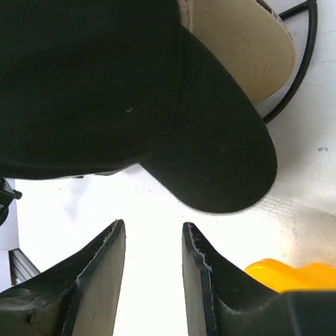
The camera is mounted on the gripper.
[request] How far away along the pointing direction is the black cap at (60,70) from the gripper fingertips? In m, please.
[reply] It's 0.037 m.
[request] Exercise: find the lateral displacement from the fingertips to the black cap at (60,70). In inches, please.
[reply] I'd say 1.4 in to the left.
